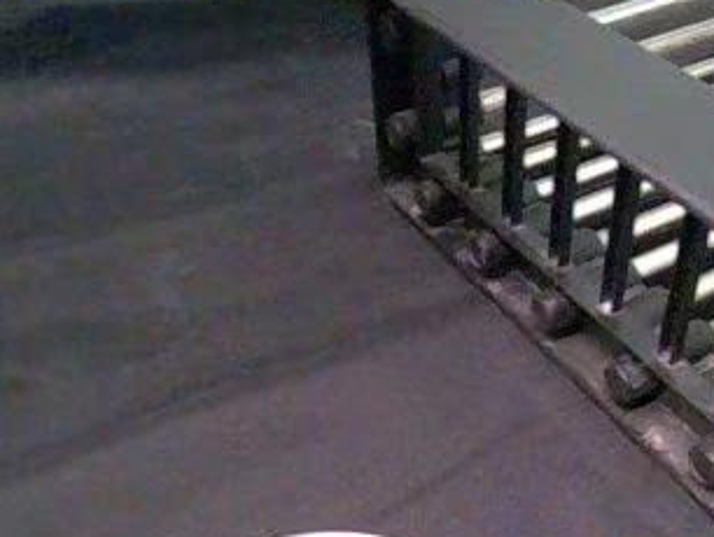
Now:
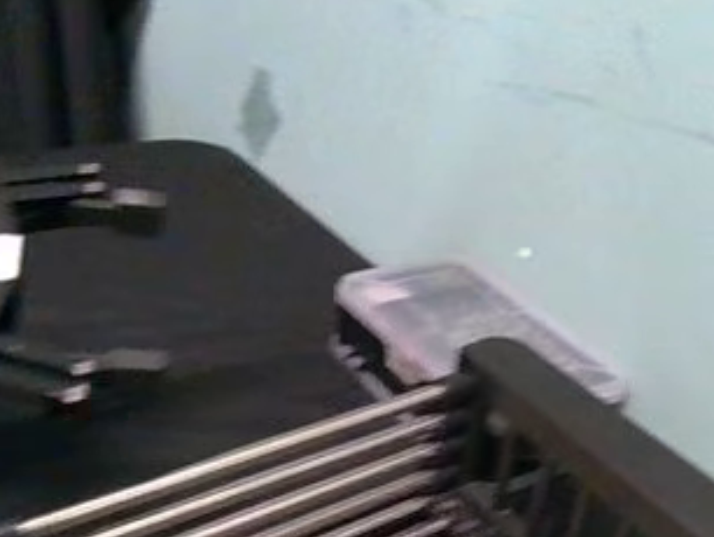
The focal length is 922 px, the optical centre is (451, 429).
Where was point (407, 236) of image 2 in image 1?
out of view
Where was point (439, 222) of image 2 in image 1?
out of view
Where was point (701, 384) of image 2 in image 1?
out of view
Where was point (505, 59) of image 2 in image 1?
out of view
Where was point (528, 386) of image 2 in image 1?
out of view
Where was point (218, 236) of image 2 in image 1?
out of view
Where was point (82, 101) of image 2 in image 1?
out of view
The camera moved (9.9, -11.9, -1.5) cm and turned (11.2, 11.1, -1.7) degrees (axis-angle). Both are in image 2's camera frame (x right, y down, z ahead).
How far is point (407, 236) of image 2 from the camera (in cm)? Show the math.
In image 1: out of view, so can't triangulate
Depth by eye ≈ 63.4 cm
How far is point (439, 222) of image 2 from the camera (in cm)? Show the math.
In image 1: out of view, so can't triangulate
Depth by eye ≈ 59.8 cm
